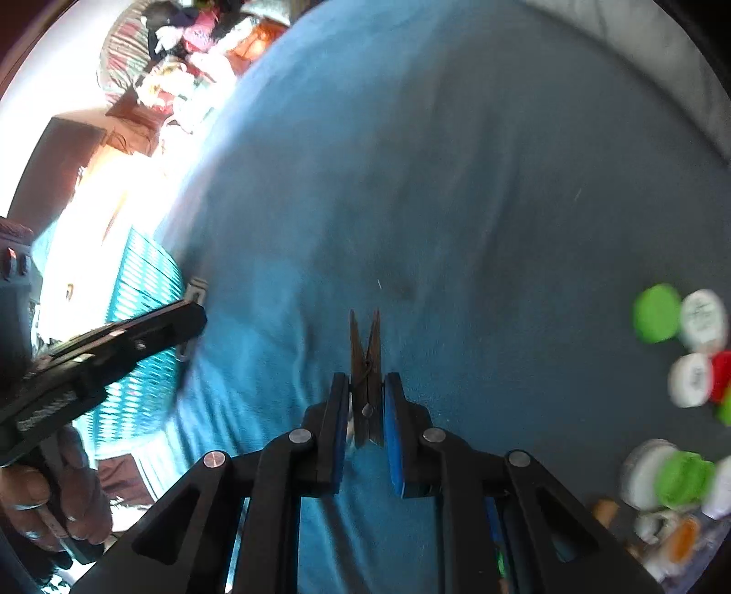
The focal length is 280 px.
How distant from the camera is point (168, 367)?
201 mm

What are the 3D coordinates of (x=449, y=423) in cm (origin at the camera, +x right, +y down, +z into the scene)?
(3.8, 5.1, 11.4)

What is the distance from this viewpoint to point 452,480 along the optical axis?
5.8cm

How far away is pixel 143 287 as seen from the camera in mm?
179

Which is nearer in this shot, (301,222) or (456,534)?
(456,534)

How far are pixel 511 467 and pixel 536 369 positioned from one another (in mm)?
55

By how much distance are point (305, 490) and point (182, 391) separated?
213mm

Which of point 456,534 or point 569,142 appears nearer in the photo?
point 456,534

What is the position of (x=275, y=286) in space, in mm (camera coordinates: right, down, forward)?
(-61, -16, 185)

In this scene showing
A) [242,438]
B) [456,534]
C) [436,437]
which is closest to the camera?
[456,534]

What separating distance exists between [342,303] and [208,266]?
6.54 inches

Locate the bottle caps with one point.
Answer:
(658, 313)

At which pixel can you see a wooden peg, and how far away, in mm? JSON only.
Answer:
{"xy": [366, 361], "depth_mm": 122}

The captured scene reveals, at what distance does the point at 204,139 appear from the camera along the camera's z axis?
1.364 feet

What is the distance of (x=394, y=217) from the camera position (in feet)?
0.51

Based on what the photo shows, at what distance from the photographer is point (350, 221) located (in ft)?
0.55

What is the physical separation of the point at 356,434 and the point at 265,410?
0.08 meters

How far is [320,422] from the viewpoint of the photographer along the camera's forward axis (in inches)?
3.44

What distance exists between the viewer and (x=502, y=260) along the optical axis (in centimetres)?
11.9
